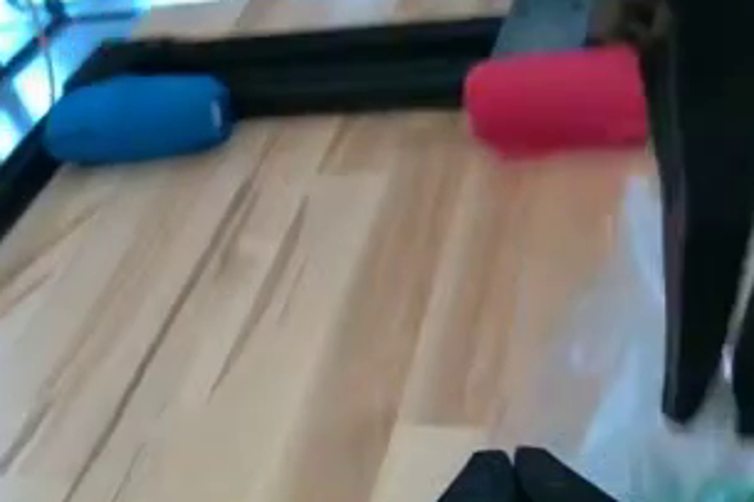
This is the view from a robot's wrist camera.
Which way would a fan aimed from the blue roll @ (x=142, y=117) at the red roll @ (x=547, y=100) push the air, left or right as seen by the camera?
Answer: right
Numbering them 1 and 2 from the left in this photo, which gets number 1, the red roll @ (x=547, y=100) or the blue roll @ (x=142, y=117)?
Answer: the blue roll
